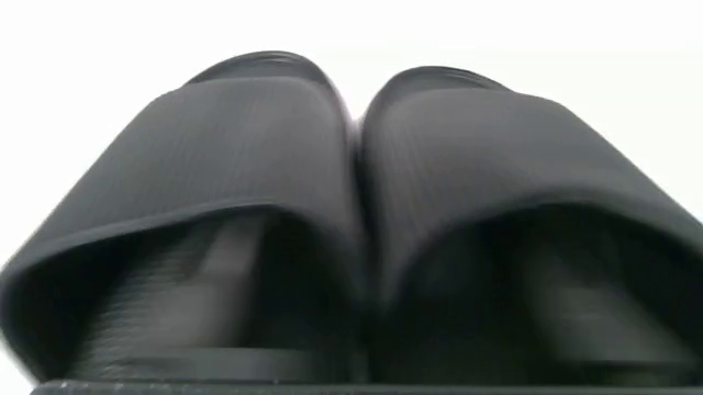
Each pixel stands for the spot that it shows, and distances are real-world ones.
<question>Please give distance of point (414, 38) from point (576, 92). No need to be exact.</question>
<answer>The Euclidean distance from point (414, 38) to point (576, 92) measures 0.09 m.</answer>
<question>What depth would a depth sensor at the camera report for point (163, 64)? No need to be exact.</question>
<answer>The z-distance from the camera to point (163, 64) is 0.21 m.</answer>
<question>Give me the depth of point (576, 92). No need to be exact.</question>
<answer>From where the picture was taken, point (576, 92) is about 0.19 m away.</answer>
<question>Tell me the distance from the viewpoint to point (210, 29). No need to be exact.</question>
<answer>From where the picture was taken, point (210, 29) is about 0.22 m away.</answer>
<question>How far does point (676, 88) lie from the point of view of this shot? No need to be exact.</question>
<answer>The distance between the lens and point (676, 88) is 0.19 m.</answer>
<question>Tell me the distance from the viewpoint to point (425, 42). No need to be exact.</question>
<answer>The camera sees point (425, 42) at a depth of 0.21 m.</answer>
